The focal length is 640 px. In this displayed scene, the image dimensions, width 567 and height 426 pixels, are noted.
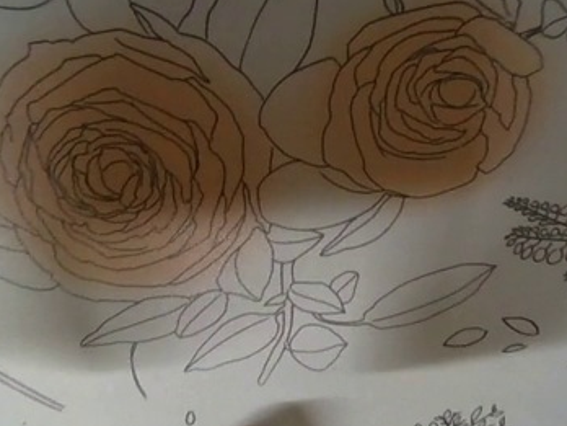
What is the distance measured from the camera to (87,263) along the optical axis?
0.091 m

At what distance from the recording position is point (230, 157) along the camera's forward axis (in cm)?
8.5

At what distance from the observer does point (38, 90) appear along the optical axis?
3.08 inches

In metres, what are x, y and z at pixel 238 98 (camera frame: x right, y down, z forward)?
(-0.006, -0.014, 0.081)

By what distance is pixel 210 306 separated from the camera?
97mm

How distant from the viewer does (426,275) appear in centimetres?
9.7

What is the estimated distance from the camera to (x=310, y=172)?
0.285 feet

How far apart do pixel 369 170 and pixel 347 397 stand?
0.042 metres

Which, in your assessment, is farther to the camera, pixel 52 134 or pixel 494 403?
pixel 494 403

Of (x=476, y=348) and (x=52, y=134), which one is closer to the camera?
(x=52, y=134)

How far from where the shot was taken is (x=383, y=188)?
8.9 centimetres

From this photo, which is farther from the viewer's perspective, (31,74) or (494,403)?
(494,403)

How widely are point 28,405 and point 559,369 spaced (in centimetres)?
9.0

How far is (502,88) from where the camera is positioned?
83 millimetres

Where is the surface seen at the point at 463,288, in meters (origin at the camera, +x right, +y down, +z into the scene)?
(0.027, 0.011, 0.098)

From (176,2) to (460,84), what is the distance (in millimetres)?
36

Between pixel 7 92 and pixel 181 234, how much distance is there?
3.0cm

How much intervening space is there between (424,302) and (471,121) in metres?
0.029

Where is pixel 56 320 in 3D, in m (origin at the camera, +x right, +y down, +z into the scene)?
(-0.035, 0.017, 0.096)

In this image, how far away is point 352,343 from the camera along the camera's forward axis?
0.335 ft
